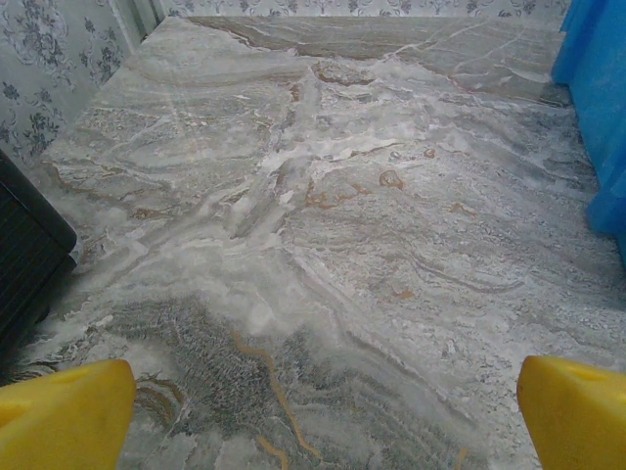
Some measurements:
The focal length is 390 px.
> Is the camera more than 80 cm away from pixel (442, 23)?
No
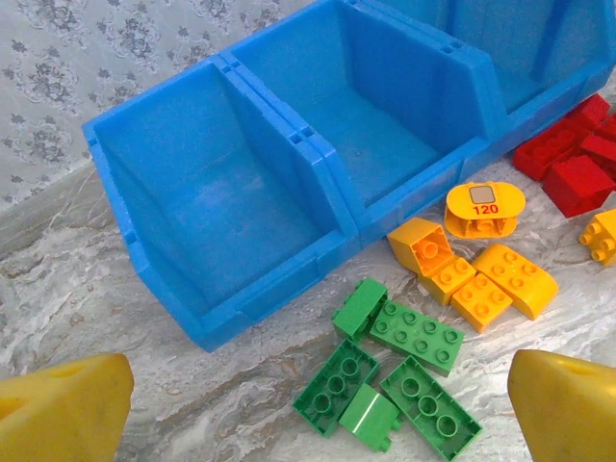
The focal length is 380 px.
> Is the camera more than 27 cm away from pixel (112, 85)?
Yes
